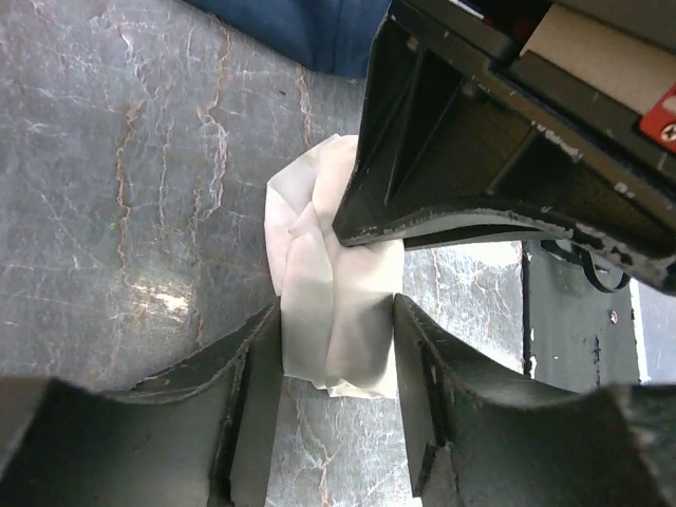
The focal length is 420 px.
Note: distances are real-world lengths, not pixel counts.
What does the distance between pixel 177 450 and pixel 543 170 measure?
0.249 ft

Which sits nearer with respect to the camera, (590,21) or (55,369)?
(590,21)

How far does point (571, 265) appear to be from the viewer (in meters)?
0.265

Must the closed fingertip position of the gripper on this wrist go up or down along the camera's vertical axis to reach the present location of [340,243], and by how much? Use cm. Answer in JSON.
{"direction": "up", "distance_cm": 2.3}

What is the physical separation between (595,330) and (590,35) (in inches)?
9.60

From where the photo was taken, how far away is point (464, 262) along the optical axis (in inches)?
8.40

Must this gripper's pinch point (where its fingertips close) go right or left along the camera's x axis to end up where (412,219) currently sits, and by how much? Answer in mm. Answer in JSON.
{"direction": "right", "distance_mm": 21}

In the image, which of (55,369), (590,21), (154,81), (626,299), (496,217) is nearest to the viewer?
(590,21)

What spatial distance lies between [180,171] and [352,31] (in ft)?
0.314

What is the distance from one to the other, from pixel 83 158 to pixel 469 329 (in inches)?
6.94

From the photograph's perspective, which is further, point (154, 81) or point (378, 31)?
point (154, 81)

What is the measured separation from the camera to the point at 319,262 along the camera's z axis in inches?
5.57

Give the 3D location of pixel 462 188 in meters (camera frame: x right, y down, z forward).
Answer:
(0.029, -0.017, 0.102)

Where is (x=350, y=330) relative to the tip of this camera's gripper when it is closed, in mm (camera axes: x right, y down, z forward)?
(4, 7, -9)

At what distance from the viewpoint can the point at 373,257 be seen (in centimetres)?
14.8

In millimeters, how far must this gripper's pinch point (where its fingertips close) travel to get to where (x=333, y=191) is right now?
44

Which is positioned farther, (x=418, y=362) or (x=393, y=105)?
(x=393, y=105)

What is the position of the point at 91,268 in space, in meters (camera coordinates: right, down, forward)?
(-0.076, 0.004, 0.124)

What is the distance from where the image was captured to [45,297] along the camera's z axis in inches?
4.57

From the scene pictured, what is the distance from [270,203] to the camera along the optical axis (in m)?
0.157

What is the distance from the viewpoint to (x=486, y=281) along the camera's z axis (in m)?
0.220

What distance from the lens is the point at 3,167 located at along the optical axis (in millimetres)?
118

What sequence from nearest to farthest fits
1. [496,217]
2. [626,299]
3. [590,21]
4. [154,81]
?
[590,21], [496,217], [154,81], [626,299]

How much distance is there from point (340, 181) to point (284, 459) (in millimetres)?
102

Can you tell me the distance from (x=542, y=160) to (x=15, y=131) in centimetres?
14.2

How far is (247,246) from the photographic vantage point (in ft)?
0.500

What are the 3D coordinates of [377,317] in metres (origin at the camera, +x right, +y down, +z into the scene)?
(0.012, 0.022, 0.145)
